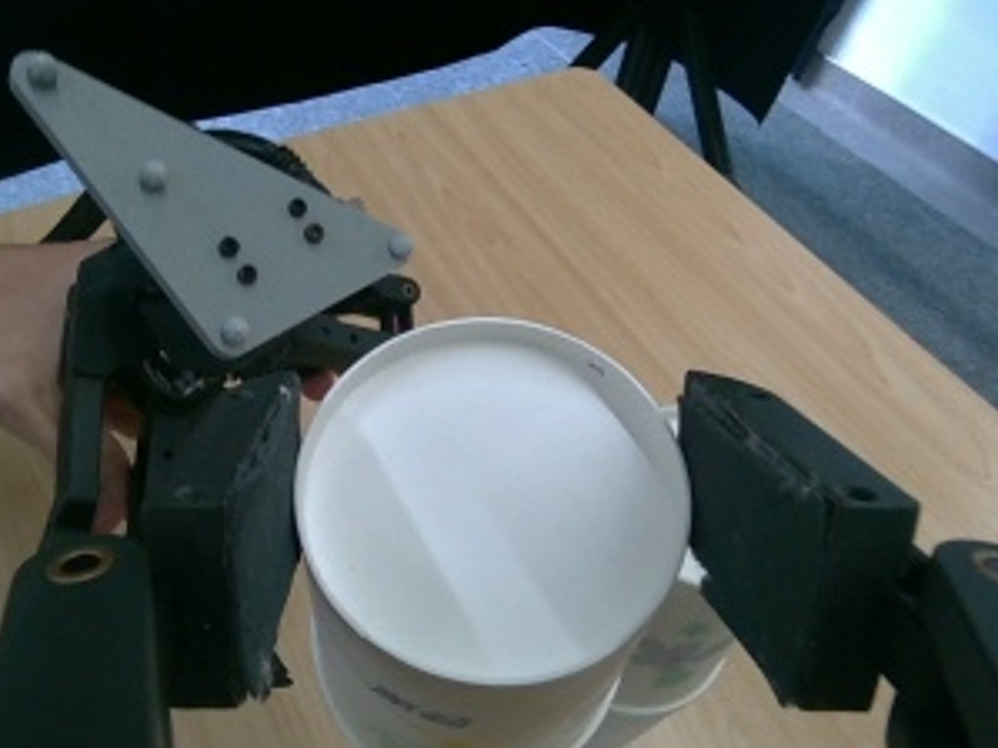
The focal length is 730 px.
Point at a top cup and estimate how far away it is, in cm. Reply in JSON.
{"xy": [488, 535], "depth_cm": 9.0}
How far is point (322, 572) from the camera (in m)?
0.087
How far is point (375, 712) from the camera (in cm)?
10.0
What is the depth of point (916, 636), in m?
0.067
